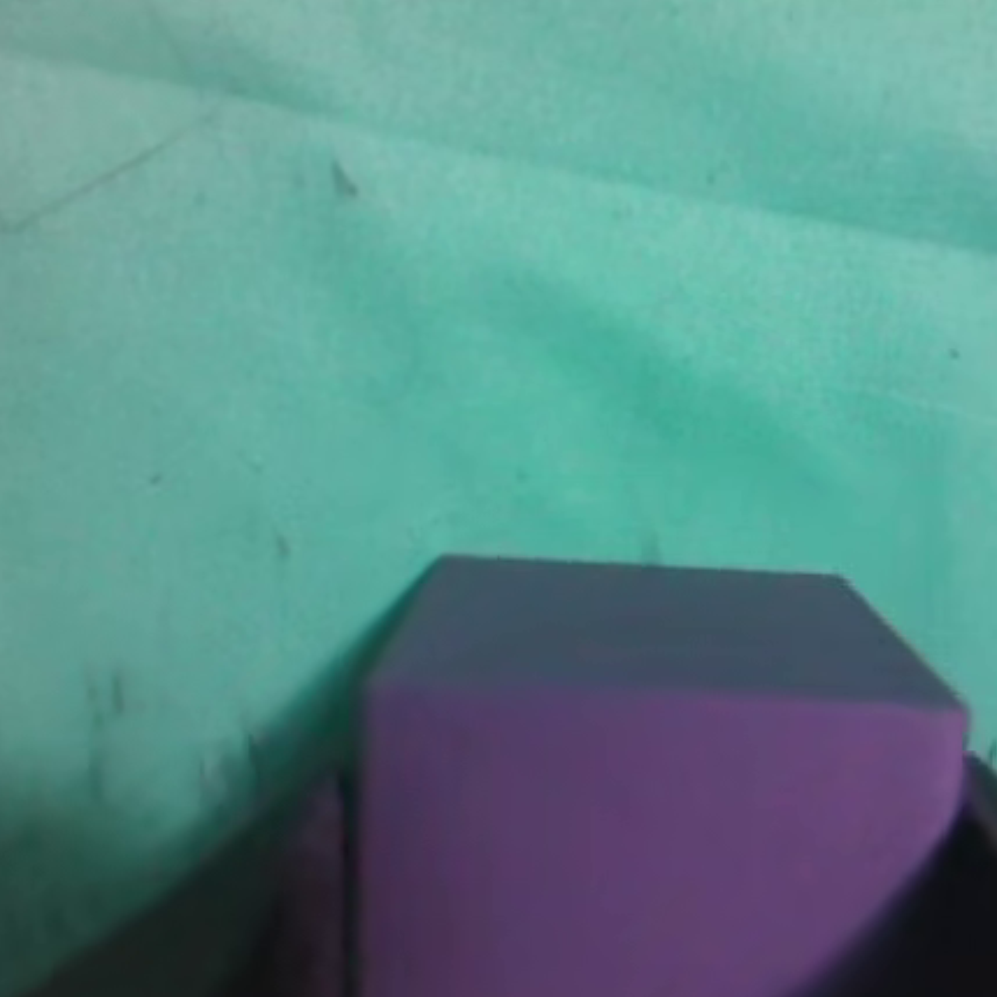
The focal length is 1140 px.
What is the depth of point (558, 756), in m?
0.10
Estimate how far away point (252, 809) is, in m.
0.15
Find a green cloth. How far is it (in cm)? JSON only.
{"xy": [974, 303], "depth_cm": 15.3}
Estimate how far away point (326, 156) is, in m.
0.14
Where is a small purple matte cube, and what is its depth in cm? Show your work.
Pixel: (654, 789)
Edges: (360, 829), (936, 844)
Span in the image = sqrt((936 - 360)^2 + (844 - 829)^2) = 576 px
Real span: about 5.1 cm
Distance = focal length * real span / span in the image = 1140 * 5.1 / 576 = 10.1 cm
